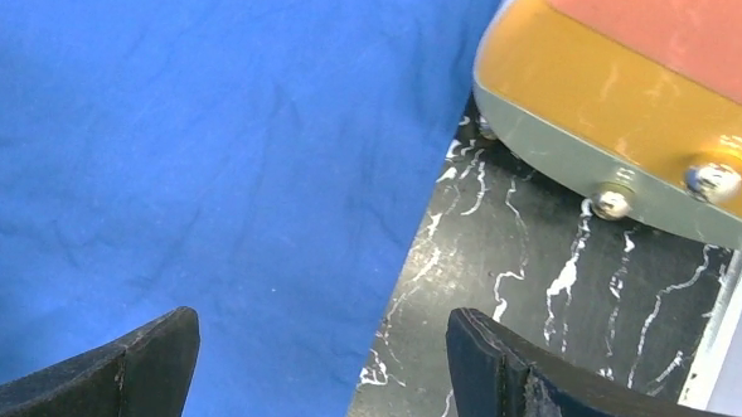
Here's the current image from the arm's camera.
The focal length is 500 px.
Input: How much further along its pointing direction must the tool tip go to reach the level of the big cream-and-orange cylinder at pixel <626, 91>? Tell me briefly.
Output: 96 mm or so.
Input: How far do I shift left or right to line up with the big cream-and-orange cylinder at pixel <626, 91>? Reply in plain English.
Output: 123 mm to the right to line up with the big cream-and-orange cylinder at pixel <626, 91>.
